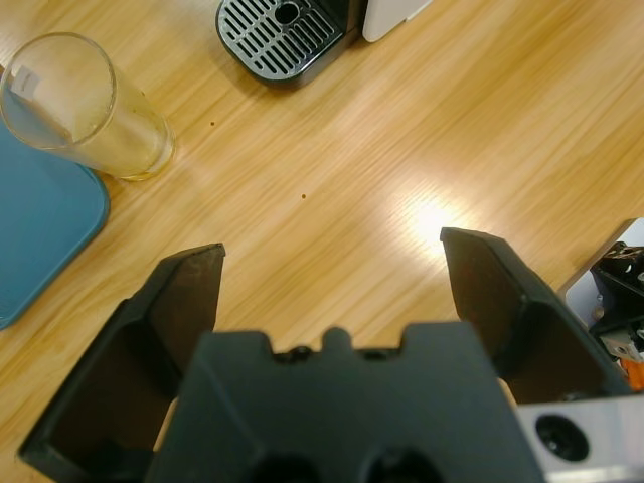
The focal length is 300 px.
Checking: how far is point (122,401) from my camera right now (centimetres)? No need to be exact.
I'd estimate 7 cm.
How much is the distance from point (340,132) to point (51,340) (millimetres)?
Roughly 307 mm in a straight line.
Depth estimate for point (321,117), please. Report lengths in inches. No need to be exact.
10 in.
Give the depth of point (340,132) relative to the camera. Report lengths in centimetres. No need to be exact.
Its depth is about 26 cm.
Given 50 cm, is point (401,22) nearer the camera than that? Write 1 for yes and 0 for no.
1
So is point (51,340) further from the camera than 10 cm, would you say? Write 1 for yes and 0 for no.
1
